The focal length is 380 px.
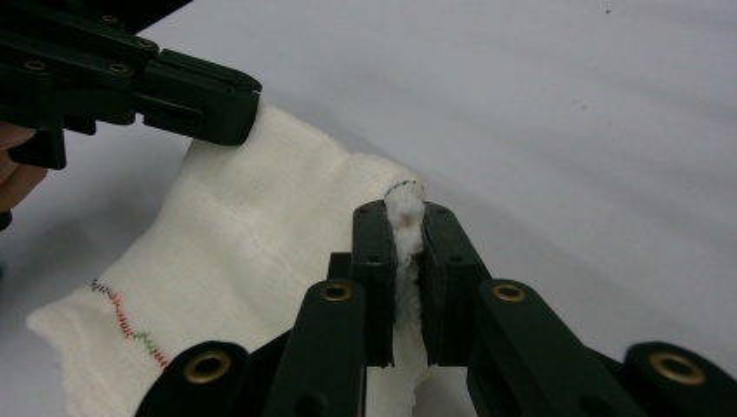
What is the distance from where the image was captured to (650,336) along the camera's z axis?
0.118 metres

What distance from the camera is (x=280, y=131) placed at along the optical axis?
5.93 inches

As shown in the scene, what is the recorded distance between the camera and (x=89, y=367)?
0.484 feet

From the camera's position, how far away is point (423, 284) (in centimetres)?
8.7

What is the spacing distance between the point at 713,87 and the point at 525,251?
11.9cm

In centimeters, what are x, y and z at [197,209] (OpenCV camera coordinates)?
(-7.5, 0.1, 16.6)

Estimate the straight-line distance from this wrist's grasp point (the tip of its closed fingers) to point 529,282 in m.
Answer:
0.059

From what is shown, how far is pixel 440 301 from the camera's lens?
0.250ft

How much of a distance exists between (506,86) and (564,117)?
0.119ft

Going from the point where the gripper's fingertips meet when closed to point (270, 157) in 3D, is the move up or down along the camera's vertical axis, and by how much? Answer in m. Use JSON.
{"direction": "up", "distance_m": 0.027}

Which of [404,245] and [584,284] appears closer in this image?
[404,245]

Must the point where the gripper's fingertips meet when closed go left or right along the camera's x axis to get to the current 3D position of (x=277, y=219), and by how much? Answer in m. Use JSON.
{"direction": "left", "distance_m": 0.043}

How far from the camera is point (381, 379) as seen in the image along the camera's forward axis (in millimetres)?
88

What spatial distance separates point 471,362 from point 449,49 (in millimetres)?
205

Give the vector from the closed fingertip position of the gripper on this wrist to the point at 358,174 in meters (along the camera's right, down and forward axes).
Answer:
(-0.012, -0.017, 0.007)

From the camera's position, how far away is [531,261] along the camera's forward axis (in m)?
0.141

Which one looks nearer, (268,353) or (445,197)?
(268,353)

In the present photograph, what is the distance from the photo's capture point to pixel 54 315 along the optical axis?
0.170 metres

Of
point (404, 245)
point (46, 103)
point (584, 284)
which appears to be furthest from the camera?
point (584, 284)

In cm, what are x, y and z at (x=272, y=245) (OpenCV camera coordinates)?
(-3.5, 1.4, 14.0)

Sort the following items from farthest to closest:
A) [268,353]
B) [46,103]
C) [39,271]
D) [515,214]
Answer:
[39,271]
[515,214]
[46,103]
[268,353]

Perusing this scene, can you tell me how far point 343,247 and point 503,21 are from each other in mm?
198

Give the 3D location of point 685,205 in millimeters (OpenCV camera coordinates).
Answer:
(119, -1, 140)

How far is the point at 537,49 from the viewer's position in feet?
0.693

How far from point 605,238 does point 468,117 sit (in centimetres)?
8.7

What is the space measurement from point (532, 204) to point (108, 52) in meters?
0.178

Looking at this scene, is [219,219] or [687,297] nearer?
[687,297]
